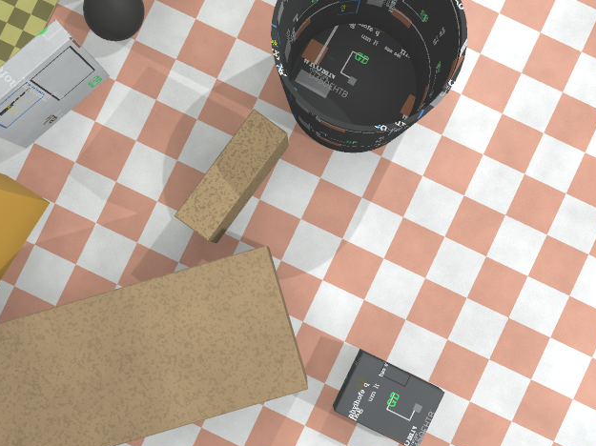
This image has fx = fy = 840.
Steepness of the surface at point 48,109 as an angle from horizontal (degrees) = 90
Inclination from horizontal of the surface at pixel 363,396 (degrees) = 0
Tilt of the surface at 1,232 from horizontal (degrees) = 90
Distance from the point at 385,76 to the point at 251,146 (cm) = 12.8
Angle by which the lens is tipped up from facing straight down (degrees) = 3
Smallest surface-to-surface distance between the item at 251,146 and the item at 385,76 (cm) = 1.3
